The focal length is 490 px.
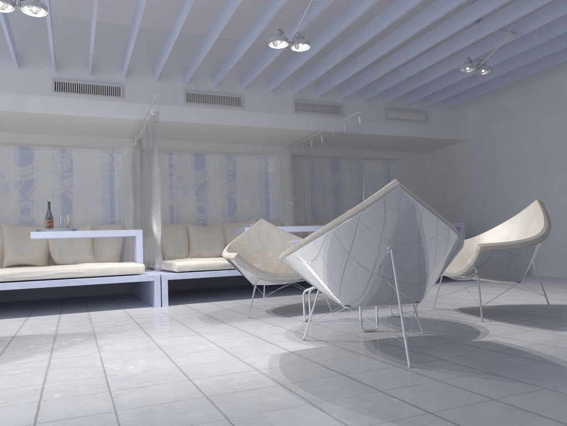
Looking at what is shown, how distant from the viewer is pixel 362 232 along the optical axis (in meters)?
2.08

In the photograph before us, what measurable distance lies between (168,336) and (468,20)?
3754 millimetres

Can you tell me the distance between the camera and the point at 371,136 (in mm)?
6902

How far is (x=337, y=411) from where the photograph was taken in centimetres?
146

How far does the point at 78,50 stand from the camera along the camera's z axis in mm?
5338

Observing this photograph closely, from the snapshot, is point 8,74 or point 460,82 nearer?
point 8,74

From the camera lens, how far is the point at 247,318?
3.51 m

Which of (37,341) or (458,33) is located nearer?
(37,341)

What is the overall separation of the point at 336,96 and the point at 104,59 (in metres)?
2.93

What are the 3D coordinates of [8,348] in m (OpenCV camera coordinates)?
(-1.53, 0.75, 2.73)

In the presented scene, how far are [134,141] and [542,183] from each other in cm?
518

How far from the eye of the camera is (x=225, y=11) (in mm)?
4208

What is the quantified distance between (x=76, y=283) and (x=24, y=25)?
289 centimetres

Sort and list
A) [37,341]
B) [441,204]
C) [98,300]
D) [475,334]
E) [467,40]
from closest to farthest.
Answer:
1. [475,334]
2. [37,341]
3. [467,40]
4. [98,300]
5. [441,204]

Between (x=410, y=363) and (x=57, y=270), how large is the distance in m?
3.30

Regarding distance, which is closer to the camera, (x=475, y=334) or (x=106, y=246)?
(x=475, y=334)

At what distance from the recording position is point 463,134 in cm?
739

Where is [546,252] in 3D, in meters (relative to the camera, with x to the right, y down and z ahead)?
(3.34, 0.49, 6.22)

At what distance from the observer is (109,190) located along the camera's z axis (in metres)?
6.48

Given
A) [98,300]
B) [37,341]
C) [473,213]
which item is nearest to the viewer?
[37,341]

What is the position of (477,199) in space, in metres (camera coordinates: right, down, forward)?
(2.87, -0.20, 7.29)

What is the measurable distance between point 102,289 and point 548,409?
565 cm

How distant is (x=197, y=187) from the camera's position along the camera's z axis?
6.95 meters
